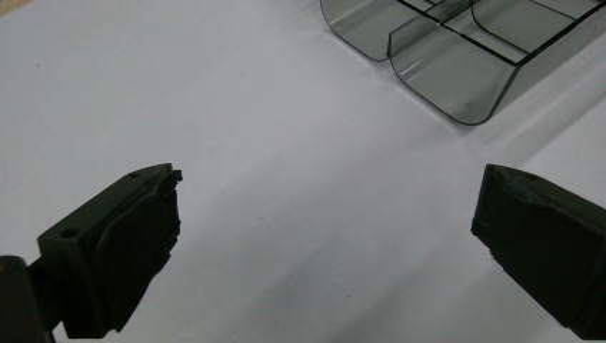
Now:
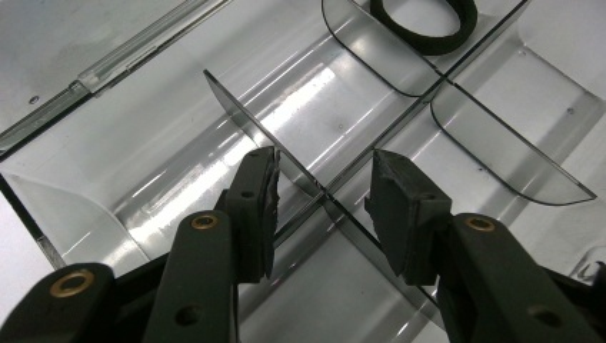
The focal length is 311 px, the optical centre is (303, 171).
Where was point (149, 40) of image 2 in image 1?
out of view
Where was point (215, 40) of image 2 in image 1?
out of view
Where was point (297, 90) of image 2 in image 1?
out of view
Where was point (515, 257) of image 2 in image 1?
on the gripper
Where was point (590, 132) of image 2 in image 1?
out of view
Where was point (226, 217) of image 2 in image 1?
on the gripper
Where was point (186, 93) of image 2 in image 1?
out of view
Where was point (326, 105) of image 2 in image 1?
out of view
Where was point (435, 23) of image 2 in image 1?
out of view
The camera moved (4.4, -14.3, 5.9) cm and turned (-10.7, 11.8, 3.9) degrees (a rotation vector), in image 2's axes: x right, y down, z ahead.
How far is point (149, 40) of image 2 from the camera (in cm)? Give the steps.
Same point in image 1: out of view, so can't triangulate
Estimated depth ≈ 14.1 cm
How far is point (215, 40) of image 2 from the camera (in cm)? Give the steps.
Same point in image 1: out of view, so can't triangulate
Estimated depth ≈ 14.0 cm
